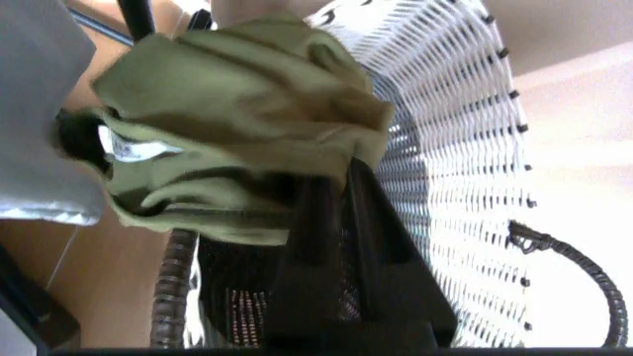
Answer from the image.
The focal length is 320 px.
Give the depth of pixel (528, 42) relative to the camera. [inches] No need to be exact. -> Around 13 inches.
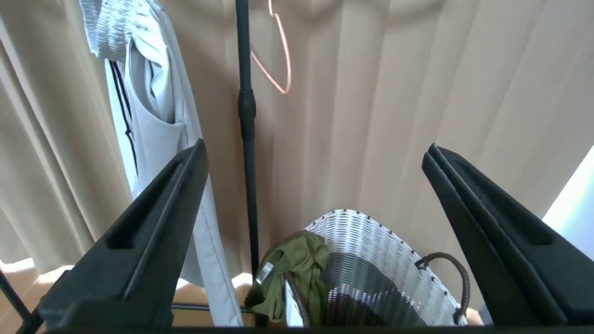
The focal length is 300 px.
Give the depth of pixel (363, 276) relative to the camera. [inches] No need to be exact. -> Around 35 inches.
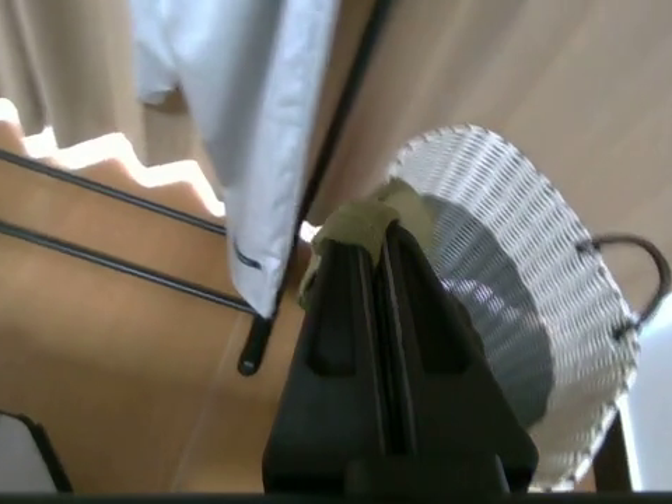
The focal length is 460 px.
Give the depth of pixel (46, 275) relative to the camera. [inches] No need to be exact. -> Around 32 inches.
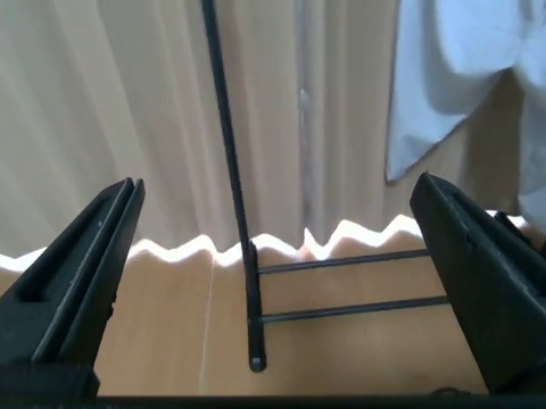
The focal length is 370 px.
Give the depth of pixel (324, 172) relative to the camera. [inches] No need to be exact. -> Around 38 inches.
